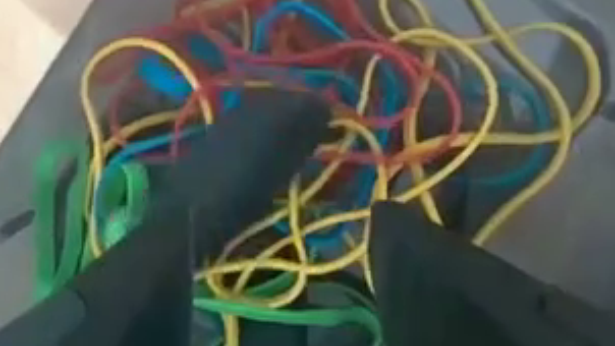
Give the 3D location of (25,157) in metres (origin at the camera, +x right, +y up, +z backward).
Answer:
(-0.099, 0.005, -0.222)

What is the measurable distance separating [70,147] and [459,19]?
123 millimetres

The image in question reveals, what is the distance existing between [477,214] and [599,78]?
0.173 feet

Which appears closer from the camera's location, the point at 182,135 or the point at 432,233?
the point at 432,233

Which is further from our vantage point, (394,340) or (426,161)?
(426,161)

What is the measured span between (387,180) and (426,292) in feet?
0.306

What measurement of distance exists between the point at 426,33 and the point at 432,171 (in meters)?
0.040

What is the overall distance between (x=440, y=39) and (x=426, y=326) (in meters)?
0.118

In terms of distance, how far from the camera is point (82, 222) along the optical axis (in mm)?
209

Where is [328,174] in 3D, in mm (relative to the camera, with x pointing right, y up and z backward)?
(5, 0, -182)

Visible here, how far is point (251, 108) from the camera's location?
177mm

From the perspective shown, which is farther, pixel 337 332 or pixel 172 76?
pixel 337 332

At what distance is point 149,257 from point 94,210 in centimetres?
11.2

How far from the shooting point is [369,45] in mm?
185

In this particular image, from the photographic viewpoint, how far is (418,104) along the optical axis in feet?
0.612

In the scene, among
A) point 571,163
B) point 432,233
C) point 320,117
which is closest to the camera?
point 432,233

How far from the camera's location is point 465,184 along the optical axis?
0.636 feet

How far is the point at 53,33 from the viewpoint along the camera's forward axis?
211mm

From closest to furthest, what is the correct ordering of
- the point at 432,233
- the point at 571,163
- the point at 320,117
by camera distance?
1. the point at 432,233
2. the point at 320,117
3. the point at 571,163

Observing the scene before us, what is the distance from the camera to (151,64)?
0.601 ft

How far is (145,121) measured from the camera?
0.610 ft

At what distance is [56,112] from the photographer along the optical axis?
21.8cm

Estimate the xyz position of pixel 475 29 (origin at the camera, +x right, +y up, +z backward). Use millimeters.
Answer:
(48, 42, -199)
